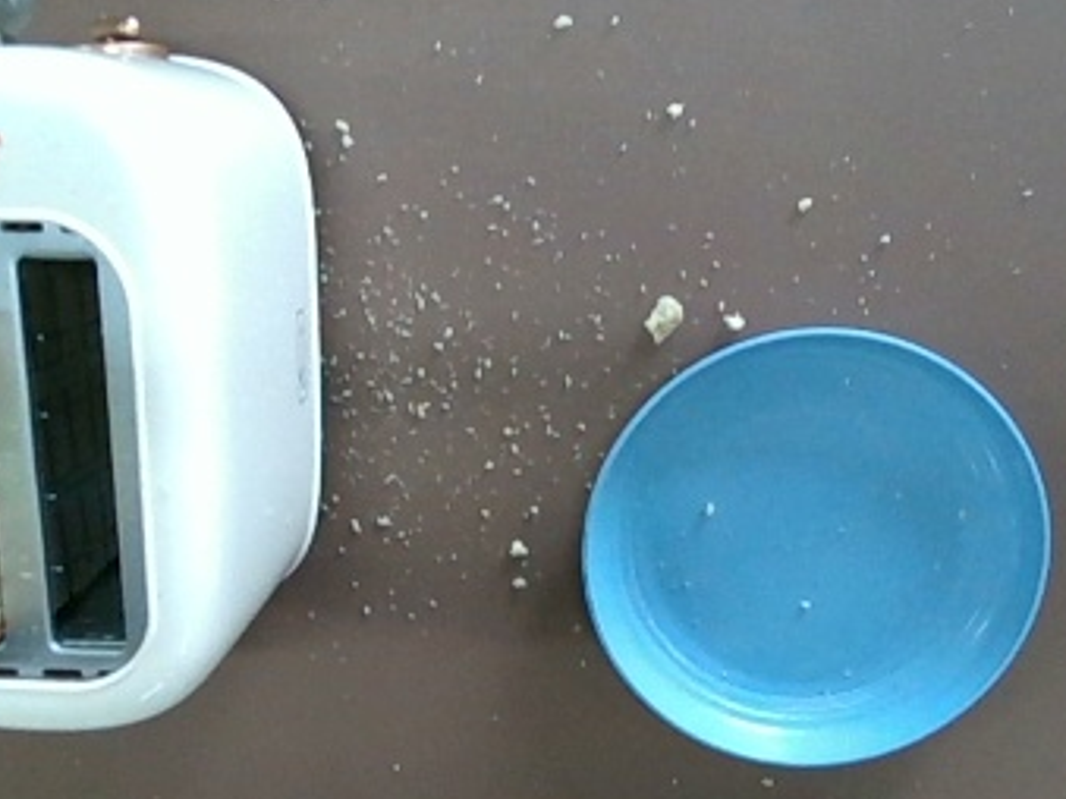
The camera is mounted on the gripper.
Relative to the blue plate near x=819, y=548, tell me if the white toaster is right or left in the image.
Left
Does the blue plate near x=819, y=548 come in narrower than 30 centimeters? Write 1 for yes and 0 for no.
1
Considering only the image's vertical axis, to reach the blue plate near x=819, y=548, which way does the white toaster need to move?
Down
